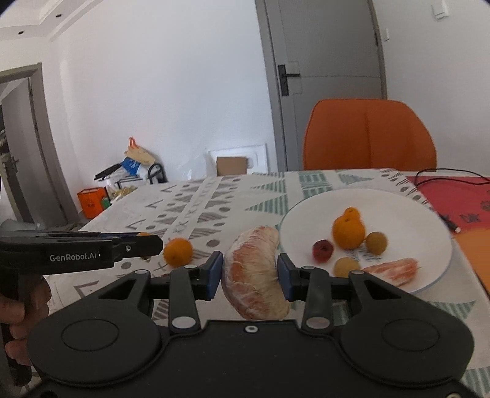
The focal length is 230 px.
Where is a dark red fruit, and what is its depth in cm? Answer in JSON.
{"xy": [322, 249], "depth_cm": 23.3}
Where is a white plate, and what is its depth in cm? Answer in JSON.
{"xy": [416, 232], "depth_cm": 22.8}
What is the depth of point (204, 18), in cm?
129.4
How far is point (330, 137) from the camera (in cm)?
66.6
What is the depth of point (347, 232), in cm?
23.7
